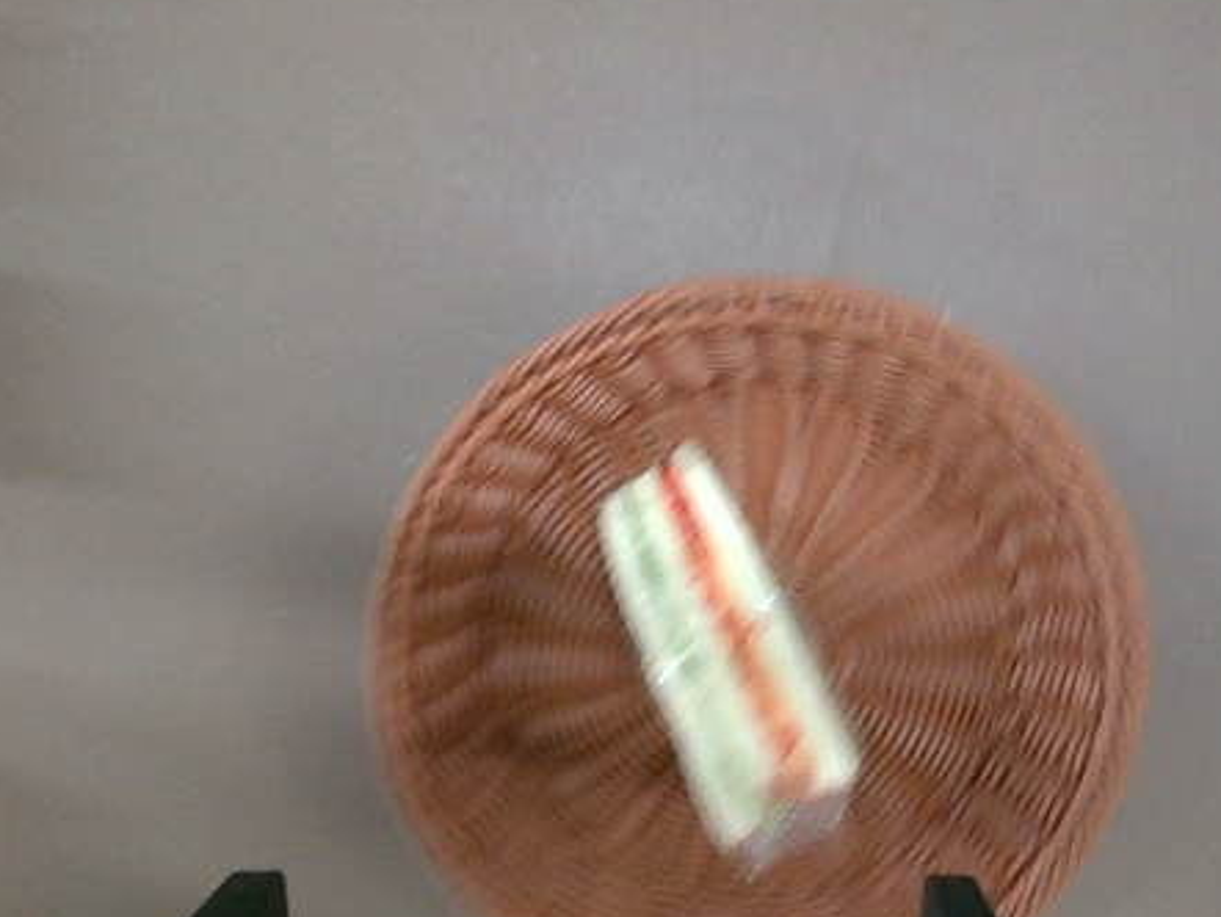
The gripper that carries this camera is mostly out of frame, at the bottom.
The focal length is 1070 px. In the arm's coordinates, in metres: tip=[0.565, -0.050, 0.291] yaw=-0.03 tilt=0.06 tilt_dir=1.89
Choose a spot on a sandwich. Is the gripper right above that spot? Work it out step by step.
Sandwich: pixel (727, 683)
Where the gripper would land: (666, 630)
Gap right in the picture ≈ 0.021 m
Gap up in the picture ≈ -0.013 m
Picture right, in the arm's axes = (cos(yaw), sin(yaw)) = (cos(-0.03), sin(-0.03)) = (1.000, -0.030)
Picture up, in the arm's axes = (-sin(yaw), cos(yaw)) = (0.030, 1.000)
Move = gap right × picture right + gap up × picture up = 0.021 × (1.000, -0.030) + (-0.013) × (0.030, 1.000) = (0.021, -0.014) m
Target = tip + move = (0.565, -0.050) + (0.021, -0.014) = (0.586, -0.064) m
Length of the move = √(0.021² + (-0.014)²) = 0.025 m
Lined up (within 0.02 m)? 0.025 ≥ 0.02, so no
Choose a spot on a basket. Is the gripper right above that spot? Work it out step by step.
Basket: pixel (495, 620)
Where the gripper would land: (666, 630)
Gap right in the picture ≈ -0.073 m
Gap up in the picture ≈ -0.007 m
Picture right, in the arm's axes = (cos(yaw), sin(yaw)) = (cos(-0.03), sin(-0.03)) = (1.000, -0.030)
Picture up, in the arm's axes = (-sin(yaw), cos(yaw)) = (0.030, 1.000)
Move = gap right × picture right + gap up × picture up = -0.073 × (1.000, -0.030) + (-0.007) × (0.030, 1.000) = (-0.073, -0.005) m
Target = tip + move = (0.565, -0.050) + (-0.073, -0.005) = (0.492, -0.055) m
Length of the move = √((-0.073)² + (-0.005)²) = 0.073 m
Lined up (within 0.02 m)? 0.073 ≥ 0.02, so no
